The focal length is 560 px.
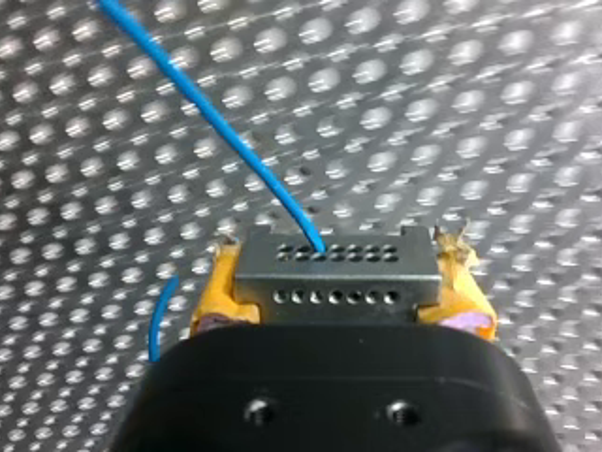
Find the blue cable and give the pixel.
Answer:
(211,113)

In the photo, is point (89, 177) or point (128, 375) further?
point (128, 375)

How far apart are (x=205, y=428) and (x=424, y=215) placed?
0.671ft

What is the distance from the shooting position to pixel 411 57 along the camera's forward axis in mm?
234

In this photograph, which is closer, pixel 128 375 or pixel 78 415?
pixel 128 375

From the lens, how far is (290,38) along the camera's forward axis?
0.24 m

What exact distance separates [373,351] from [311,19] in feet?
0.61

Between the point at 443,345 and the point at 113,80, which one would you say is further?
the point at 113,80

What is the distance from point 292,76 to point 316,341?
0.18 metres

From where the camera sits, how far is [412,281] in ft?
0.38

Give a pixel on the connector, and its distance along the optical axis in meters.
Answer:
(335, 272), 0.119 meters

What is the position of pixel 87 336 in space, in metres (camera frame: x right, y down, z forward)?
(-0.121, 0.063, 0.329)

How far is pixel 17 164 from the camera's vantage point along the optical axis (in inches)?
11.41

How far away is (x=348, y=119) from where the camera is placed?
0.818 ft

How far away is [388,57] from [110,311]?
20.3 centimetres

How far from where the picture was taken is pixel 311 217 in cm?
27.2

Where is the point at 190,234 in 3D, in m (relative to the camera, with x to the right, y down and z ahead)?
(-0.055, 0.004, 0.289)

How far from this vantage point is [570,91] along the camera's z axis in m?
0.23

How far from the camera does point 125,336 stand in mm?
324
